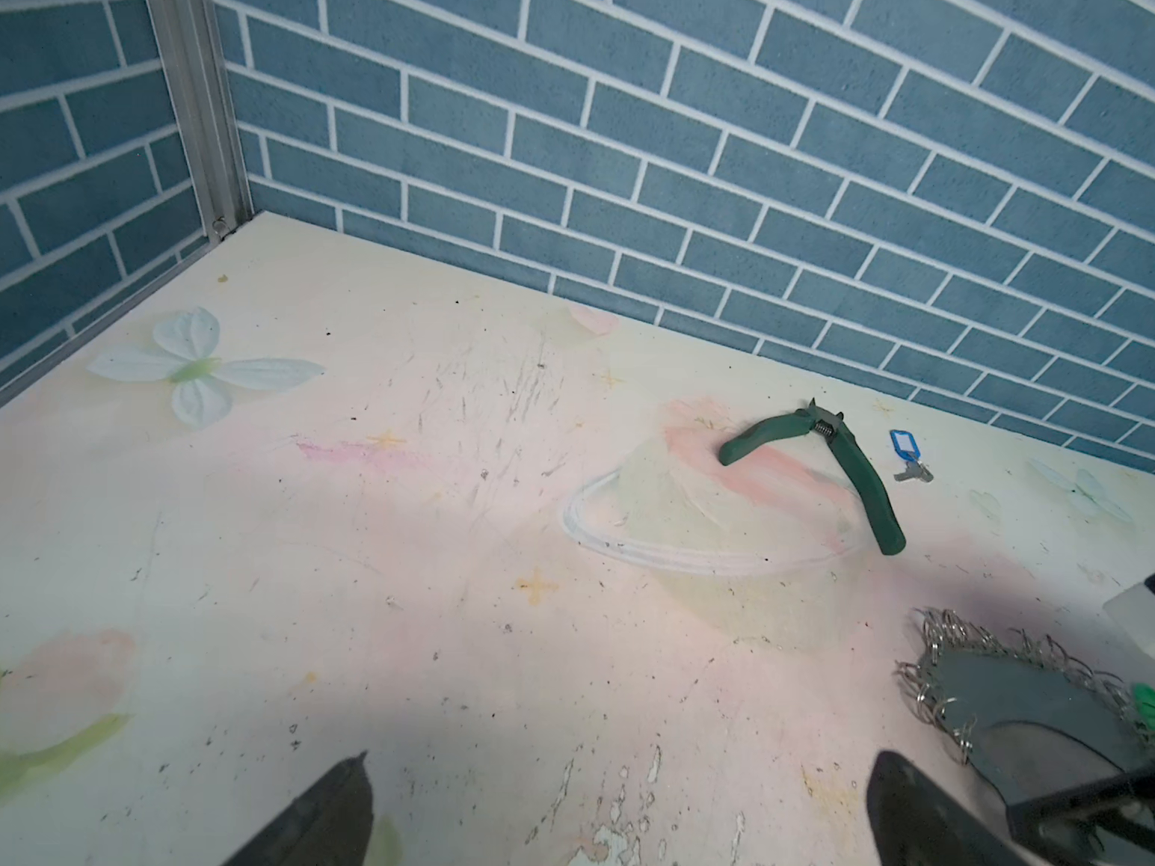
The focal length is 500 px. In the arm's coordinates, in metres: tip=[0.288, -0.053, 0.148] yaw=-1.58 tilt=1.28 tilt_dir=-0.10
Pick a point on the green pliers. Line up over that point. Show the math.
Green pliers: pixel (806, 419)
Going straight down, the gripper lands: below the image
Error right in the image ≈ 0.228 m
Error up in the image ≈ 0.338 m
Image right, in the arm's axes = (cos(yaw), sin(yaw)) = (cos(-1.58), sin(-1.58)) = (-0.009, -1.000)
Image up, in the arm's axes = (-sin(yaw), cos(yaw)) = (1.000, -0.009)
Move = error right · image right + error up · image up = 0.228 · (-0.009, -1.000) + 0.338 · (1.000, -0.009) = (0.336, -0.231) m
New position = tip + move = (0.288, -0.053) + (0.336, -0.231) = (0.624, -0.284) m
Distance to move = √(0.336² + (-0.231)²) = 0.408 m
Already lined up (within 0.02 m)? 0.408 ≥ 0.02, so no
